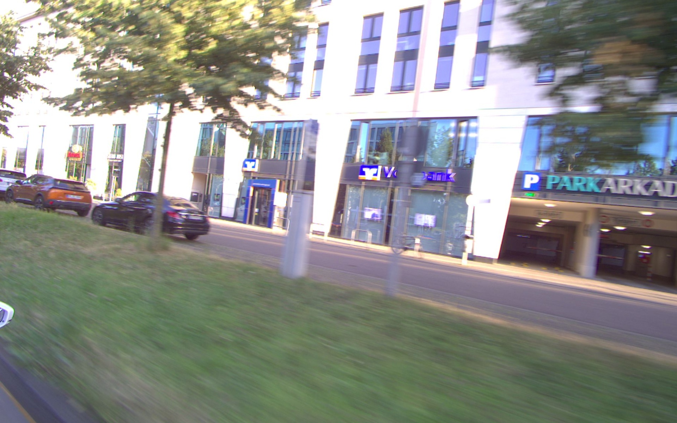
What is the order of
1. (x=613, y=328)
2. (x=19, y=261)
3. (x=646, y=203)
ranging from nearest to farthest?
(x=19, y=261) < (x=613, y=328) < (x=646, y=203)

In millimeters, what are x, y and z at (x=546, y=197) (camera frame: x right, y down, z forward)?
(9358, -1029, 15804)

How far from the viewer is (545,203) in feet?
55.2

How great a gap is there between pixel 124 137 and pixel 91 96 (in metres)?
29.5

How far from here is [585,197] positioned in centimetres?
1510

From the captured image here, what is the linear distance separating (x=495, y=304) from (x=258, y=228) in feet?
53.6

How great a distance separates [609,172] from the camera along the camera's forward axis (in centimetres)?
579

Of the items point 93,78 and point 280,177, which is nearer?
point 93,78

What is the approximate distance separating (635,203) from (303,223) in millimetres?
14971

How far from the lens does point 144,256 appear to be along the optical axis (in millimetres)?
7271

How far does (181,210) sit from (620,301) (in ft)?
44.7

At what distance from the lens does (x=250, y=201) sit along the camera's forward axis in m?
23.7

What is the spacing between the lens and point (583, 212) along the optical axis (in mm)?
18416

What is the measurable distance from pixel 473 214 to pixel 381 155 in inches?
1106

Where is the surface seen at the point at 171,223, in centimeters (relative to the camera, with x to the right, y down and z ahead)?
(-515, 7, 1064)

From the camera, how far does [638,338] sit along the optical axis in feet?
20.5

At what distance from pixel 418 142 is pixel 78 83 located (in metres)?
5.60

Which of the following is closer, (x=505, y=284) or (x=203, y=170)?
(x=505, y=284)

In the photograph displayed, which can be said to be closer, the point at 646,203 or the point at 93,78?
the point at 93,78

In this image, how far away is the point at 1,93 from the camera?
42.2 feet

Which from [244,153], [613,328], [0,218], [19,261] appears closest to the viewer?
[19,261]

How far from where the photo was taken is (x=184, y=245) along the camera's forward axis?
9.68 metres

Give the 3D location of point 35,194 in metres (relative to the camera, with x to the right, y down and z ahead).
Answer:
(-12.51, -1.06, 14.27)
